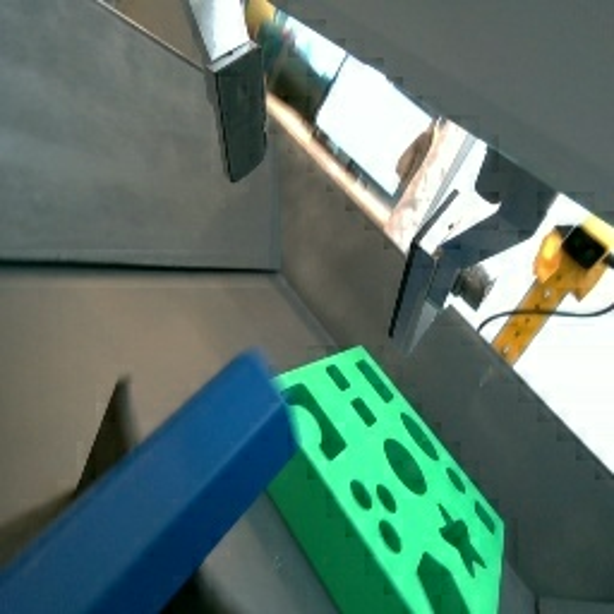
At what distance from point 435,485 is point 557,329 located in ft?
2.39

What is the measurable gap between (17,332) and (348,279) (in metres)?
0.43

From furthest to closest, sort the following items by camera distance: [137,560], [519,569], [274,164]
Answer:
[274,164], [519,569], [137,560]

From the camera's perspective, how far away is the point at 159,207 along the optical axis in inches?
16.86

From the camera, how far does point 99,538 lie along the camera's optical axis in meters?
0.14

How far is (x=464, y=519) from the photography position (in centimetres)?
37.8

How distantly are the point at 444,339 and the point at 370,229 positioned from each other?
0.17 metres

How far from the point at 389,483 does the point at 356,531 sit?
75mm

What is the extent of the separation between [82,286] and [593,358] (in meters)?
1.04

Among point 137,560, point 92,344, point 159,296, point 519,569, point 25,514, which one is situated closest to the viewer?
point 137,560

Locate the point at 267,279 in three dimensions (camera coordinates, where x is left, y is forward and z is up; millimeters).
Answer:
(52, 597, 33)

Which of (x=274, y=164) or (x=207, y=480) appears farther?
(x=274, y=164)

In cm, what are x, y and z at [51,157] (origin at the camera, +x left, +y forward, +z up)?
(22.2, 33.1, 10.0)

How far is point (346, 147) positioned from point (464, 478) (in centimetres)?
174.4

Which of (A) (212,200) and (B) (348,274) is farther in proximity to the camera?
(B) (348,274)

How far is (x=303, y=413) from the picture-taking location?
326 millimetres

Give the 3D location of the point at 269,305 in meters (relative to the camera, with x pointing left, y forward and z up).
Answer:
(0.044, 0.542, 0.001)

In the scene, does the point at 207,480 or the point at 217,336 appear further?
the point at 217,336

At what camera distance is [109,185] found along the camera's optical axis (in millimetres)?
377

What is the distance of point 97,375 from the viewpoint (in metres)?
0.29

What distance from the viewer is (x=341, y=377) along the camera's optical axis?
0.42 meters

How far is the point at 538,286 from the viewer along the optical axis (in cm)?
52.5

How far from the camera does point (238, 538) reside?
0.894 ft
